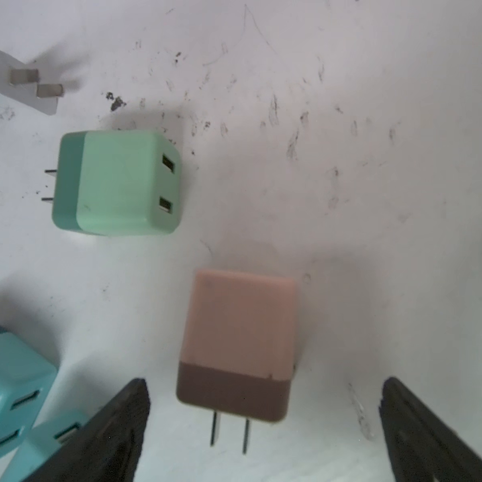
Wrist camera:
gripper lateral delta to the plug @ x=239, y=342 (cm) ... left by 0.8
tool-frame up/down offset to the plug @ x=239, y=342 (cm) ... up by 1.2
fingertips to the plug @ x=239, y=342 along approach axis (cm) ... 1.0
